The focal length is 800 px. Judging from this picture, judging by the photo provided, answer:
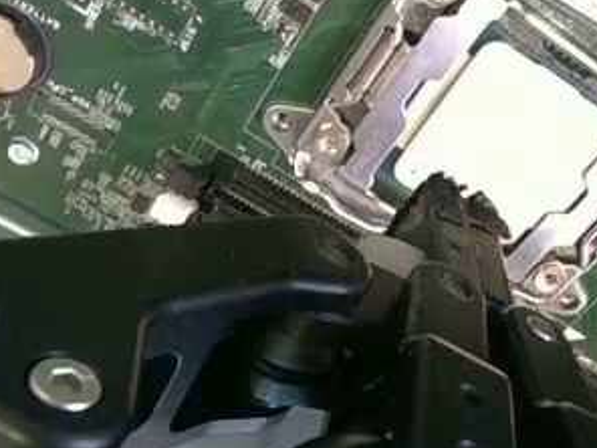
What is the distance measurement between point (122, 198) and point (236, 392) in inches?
5.03

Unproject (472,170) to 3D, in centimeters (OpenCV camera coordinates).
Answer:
(4.3, -1.3, 19.4)

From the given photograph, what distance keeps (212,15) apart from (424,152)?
0.06 m

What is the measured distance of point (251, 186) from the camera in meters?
0.21

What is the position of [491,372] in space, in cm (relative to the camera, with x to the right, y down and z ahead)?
(2.4, 1.8, 9.6)

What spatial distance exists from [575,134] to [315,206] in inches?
2.75

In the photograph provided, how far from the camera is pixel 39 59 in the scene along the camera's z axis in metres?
0.20

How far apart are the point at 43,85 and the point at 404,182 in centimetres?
9.3

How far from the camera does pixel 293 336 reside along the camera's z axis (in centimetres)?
10.5

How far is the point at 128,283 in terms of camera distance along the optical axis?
8.8 cm

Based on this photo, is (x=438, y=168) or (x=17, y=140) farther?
(x=17, y=140)

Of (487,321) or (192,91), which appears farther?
(192,91)

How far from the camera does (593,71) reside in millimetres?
180

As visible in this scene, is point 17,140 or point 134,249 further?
point 17,140

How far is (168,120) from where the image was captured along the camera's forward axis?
0.21 metres

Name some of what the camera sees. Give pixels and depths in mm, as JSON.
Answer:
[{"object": "cpu cover", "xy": [406, 67], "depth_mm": 185}]

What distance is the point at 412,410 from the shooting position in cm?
8.4

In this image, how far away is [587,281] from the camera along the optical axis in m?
0.21
